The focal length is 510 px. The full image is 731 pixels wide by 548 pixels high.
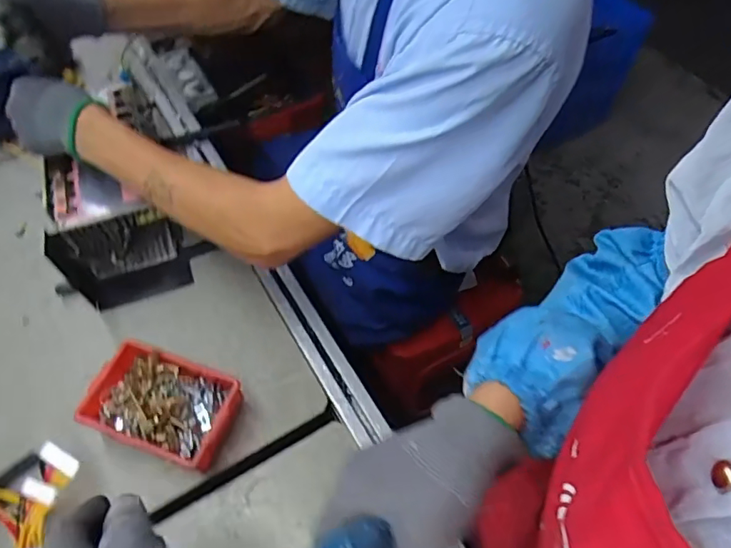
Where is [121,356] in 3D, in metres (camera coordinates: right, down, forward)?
(-0.267, 0.090, 0.555)

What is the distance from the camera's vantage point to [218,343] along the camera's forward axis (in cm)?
61.0

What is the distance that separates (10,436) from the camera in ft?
1.923

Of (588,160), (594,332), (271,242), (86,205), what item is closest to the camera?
(594,332)

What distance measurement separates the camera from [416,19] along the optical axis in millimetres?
399

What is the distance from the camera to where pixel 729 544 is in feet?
0.538

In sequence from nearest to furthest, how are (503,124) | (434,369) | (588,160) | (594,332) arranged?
(594,332) < (503,124) < (434,369) < (588,160)

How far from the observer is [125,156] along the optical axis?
524 mm

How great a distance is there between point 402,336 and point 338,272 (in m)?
0.145

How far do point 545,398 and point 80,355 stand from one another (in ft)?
1.800

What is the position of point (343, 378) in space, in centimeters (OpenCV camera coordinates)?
(-2.6, 12.2, 59.7)

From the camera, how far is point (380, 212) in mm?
468

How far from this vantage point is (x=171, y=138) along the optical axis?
2.663 ft

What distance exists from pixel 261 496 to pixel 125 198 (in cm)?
35.8

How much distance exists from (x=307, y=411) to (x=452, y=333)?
0.388 metres

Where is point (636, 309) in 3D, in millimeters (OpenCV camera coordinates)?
(179, 23, 342)

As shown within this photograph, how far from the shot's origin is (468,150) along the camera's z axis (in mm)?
430

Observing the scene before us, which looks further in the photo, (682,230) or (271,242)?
(271,242)

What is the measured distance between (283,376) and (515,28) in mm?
421

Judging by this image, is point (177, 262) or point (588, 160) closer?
point (177, 262)

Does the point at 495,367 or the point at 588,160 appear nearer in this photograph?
the point at 495,367

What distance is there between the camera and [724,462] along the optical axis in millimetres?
172

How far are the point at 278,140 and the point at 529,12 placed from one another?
2.572ft
